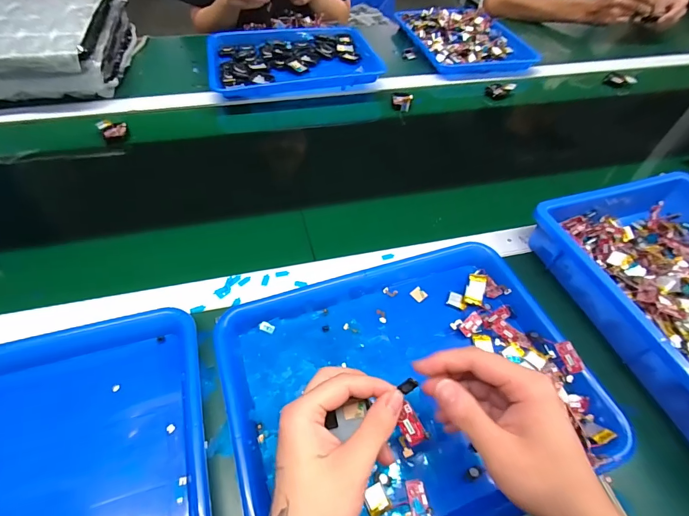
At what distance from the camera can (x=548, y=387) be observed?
0.788ft

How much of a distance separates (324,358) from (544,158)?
131.9 cm

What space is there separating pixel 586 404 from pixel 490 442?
0.176 meters

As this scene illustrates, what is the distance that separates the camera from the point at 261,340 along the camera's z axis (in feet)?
1.217

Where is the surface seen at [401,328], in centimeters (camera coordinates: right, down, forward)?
(6.2, 7.7, 39.5)

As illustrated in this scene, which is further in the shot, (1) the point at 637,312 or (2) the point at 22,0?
(2) the point at 22,0

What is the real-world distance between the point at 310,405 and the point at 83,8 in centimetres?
79.1

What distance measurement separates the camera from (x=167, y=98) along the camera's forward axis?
626 mm

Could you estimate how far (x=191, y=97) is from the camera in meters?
0.634

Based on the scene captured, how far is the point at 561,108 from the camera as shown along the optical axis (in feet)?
4.025

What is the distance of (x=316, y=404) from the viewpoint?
9.64 inches

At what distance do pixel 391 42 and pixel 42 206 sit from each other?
1.468 meters

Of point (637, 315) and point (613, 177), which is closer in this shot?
point (637, 315)

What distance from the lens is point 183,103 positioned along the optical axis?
2.082 ft

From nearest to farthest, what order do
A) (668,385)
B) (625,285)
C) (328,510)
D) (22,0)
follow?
(328,510), (668,385), (625,285), (22,0)

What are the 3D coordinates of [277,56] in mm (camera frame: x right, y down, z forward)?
(-135, -405, 718)

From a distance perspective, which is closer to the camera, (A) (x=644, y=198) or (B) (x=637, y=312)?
(B) (x=637, y=312)

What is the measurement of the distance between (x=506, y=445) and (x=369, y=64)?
698mm

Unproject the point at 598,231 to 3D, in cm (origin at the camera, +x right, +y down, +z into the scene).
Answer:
(32.4, -3.4, 46.8)

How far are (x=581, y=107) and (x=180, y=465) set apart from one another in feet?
4.703

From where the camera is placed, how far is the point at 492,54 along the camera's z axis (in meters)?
0.788

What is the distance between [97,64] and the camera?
0.586 m

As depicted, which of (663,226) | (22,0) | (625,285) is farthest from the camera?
(22,0)
